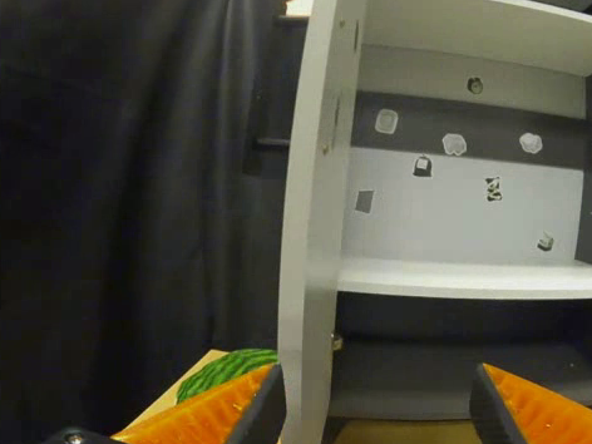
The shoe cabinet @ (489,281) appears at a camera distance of 48.7 cm.
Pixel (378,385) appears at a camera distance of 51.7 cm.
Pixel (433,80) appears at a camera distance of 68.1 cm.
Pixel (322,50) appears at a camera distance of 20.3 cm.
